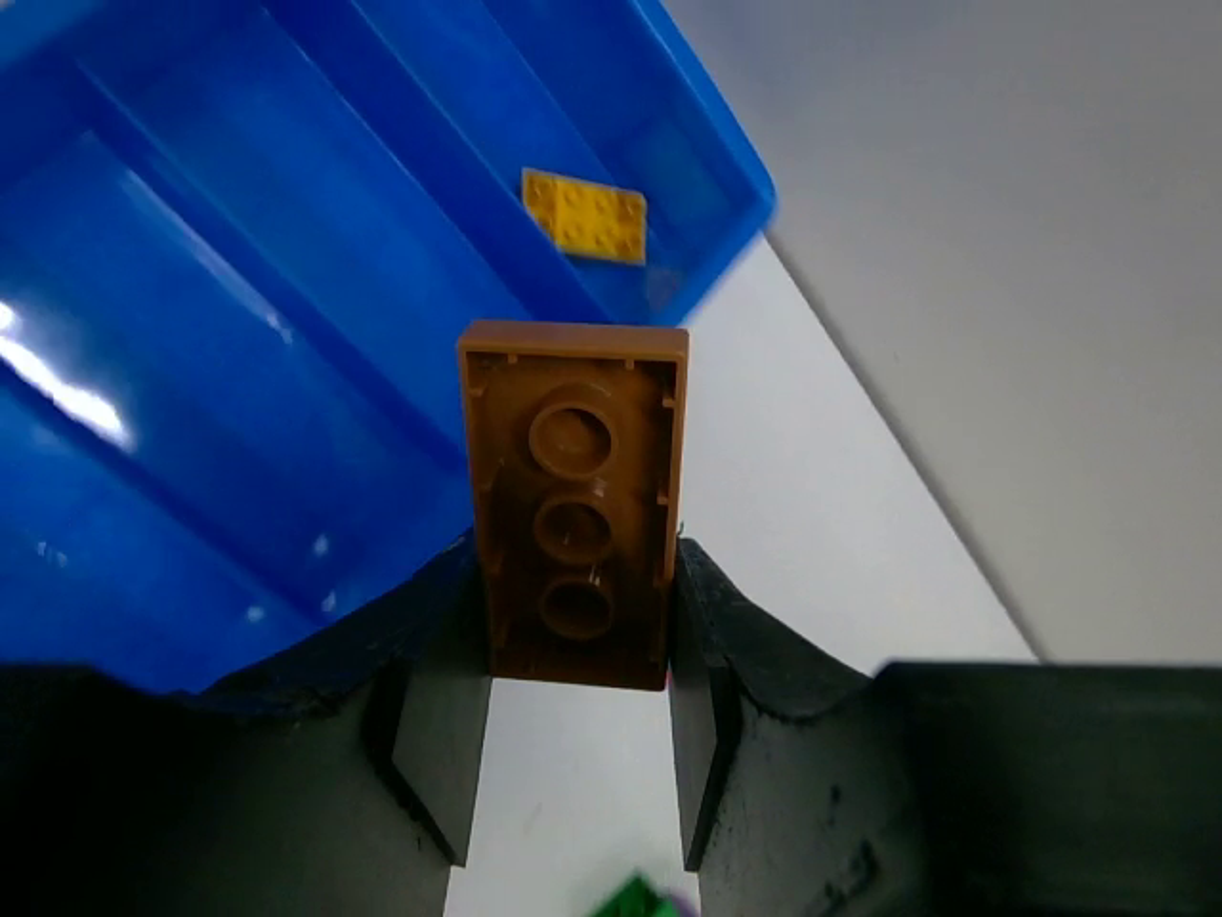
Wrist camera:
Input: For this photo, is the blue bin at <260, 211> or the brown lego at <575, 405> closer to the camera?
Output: The brown lego.
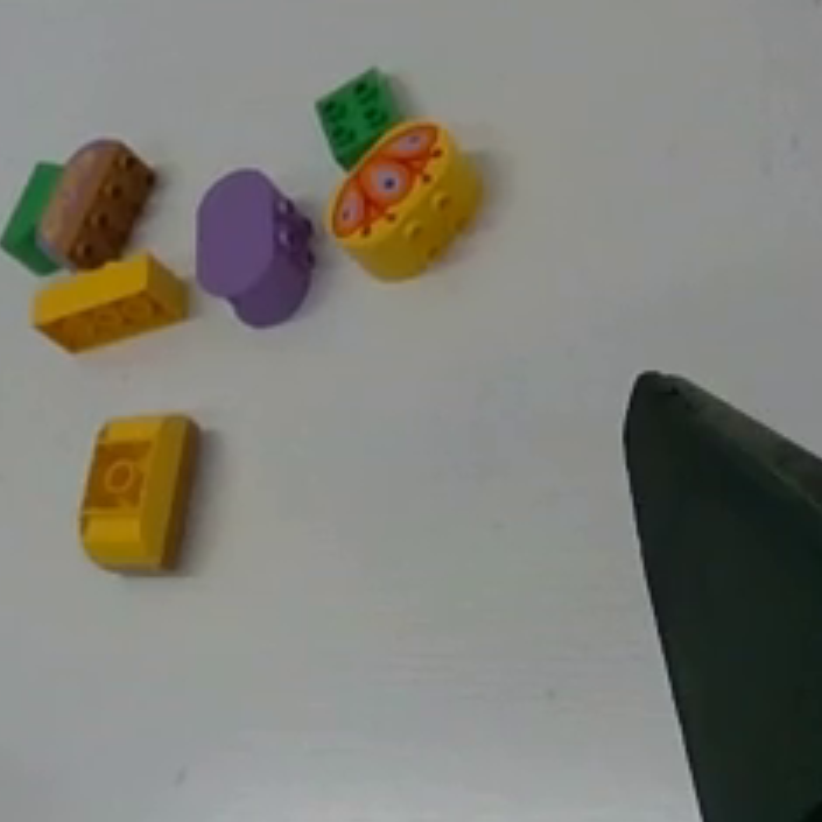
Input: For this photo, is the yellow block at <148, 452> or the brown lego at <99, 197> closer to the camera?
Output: The yellow block.
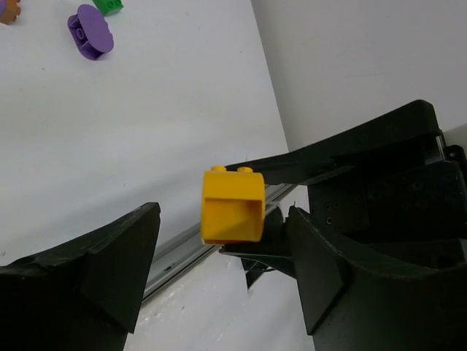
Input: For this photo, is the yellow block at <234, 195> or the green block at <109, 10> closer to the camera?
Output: The yellow block.
